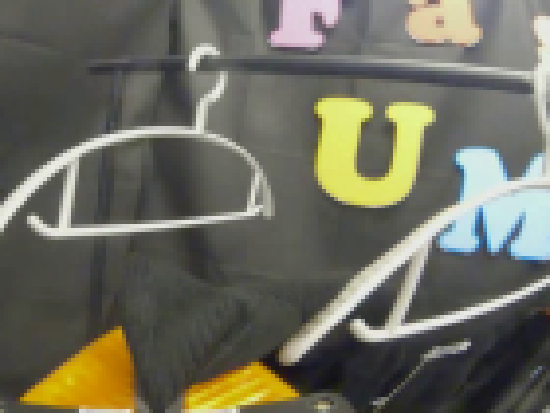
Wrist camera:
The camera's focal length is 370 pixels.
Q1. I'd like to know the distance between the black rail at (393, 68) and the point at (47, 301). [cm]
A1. roughly 104.8 centimetres

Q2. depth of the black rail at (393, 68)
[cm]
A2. roughly 25.9 centimetres

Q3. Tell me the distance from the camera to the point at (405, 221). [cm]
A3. roughly 90.5 centimetres

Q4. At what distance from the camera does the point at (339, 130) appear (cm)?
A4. roughly 97.1 centimetres

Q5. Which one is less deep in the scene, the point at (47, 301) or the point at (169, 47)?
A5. the point at (47, 301)

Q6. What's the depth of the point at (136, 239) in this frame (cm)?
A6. roughly 109.1 centimetres

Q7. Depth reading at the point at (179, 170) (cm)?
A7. roughly 103.4 centimetres

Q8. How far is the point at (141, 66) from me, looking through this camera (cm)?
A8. roughly 35.0 centimetres

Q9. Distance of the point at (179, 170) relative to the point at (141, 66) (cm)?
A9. roughly 69.9 centimetres

